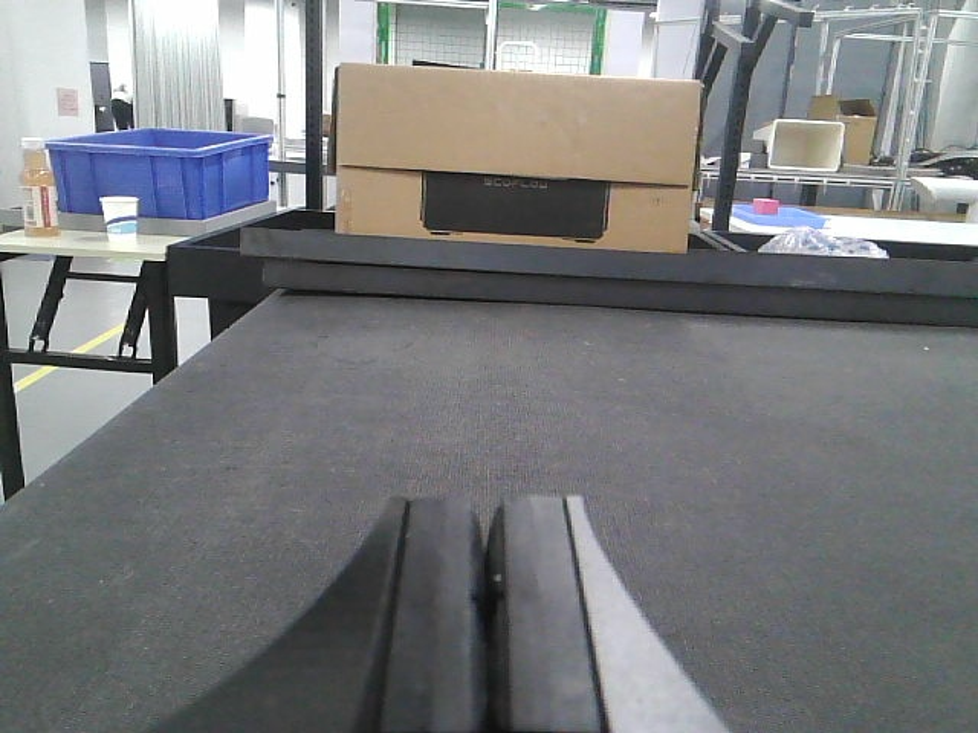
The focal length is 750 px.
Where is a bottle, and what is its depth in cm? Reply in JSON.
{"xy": [38, 185], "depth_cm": 141.5}
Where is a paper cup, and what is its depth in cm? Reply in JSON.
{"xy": [118, 216], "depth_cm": 141.9}
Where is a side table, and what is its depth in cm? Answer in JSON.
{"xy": [75, 246], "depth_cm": 137.0}
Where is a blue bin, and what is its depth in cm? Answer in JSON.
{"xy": [153, 171], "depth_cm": 148.6}
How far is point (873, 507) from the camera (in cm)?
49.7
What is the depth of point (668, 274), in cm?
95.2
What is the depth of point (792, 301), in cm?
96.2
